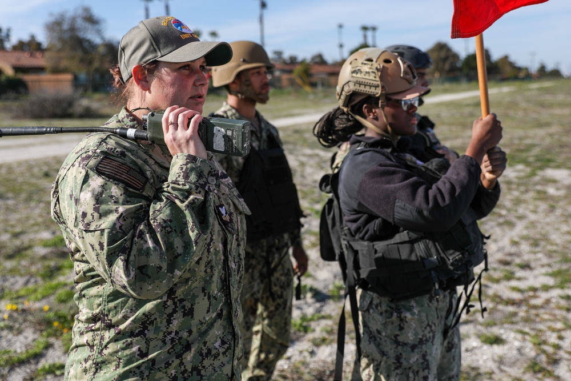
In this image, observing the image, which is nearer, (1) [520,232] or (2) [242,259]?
(2) [242,259]

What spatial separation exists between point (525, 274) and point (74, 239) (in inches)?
181

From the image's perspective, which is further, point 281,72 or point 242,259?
point 281,72

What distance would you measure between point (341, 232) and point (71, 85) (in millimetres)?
30747

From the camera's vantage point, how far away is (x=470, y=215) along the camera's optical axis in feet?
8.16

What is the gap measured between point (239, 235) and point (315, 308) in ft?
8.41

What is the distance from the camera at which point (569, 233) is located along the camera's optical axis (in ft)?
19.9

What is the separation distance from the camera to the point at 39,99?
61.6 ft

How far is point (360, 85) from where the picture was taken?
254 cm

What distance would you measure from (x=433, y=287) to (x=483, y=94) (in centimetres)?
102

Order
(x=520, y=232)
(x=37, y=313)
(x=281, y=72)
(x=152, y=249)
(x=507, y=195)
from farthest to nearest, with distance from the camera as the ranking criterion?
(x=281, y=72) > (x=507, y=195) > (x=520, y=232) > (x=37, y=313) > (x=152, y=249)

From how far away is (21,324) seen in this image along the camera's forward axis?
4.05m

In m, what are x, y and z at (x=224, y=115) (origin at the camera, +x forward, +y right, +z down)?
(3.64, -0.45, -0.56)

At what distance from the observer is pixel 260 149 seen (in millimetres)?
3557

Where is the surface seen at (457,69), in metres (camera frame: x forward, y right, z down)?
(44.31, 15.41, -10.82)

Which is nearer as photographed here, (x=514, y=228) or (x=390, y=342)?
(x=390, y=342)

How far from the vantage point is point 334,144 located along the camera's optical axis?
303 centimetres

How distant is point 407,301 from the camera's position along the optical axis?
7.93ft

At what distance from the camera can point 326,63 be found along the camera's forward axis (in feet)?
244

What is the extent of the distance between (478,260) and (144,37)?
1.83 meters

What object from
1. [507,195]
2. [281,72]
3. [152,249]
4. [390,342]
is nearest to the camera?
[152,249]

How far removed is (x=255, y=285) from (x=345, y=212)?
1102mm

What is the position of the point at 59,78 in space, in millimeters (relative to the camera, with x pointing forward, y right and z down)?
(32969, -15087, -7477)
